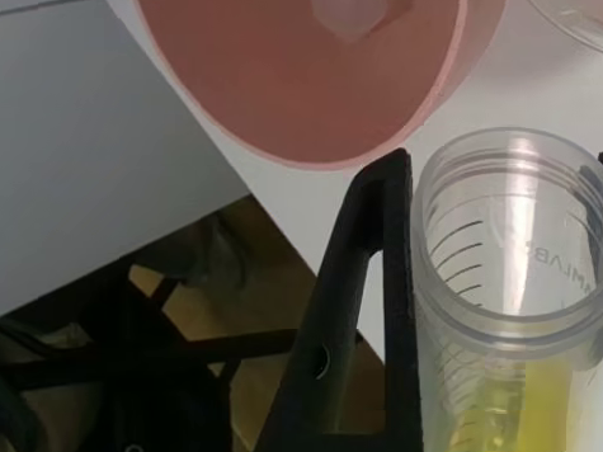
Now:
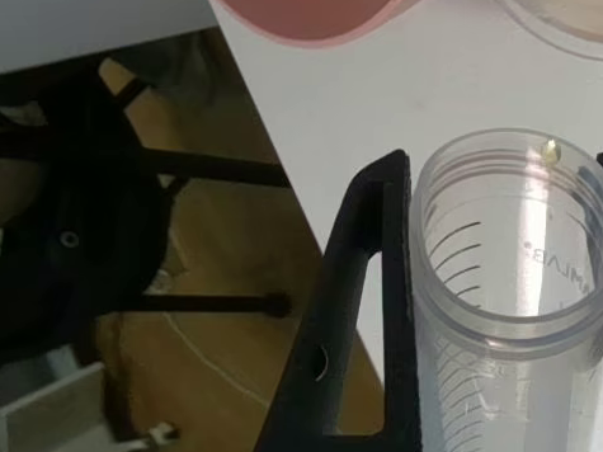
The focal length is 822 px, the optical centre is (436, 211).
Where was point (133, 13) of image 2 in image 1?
[153, 207]
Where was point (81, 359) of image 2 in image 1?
out of view
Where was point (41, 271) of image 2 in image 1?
out of view
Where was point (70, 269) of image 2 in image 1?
out of view
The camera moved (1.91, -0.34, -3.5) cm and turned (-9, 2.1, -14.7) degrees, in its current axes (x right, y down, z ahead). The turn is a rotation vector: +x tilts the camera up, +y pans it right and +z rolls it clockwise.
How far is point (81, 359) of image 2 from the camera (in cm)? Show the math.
Same point in image 1: out of view, so can't triangulate
Depth ≈ 232.6 cm
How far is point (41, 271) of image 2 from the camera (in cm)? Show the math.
Same point in image 1: out of view, so can't triangulate
Depth ≈ 111.4 cm
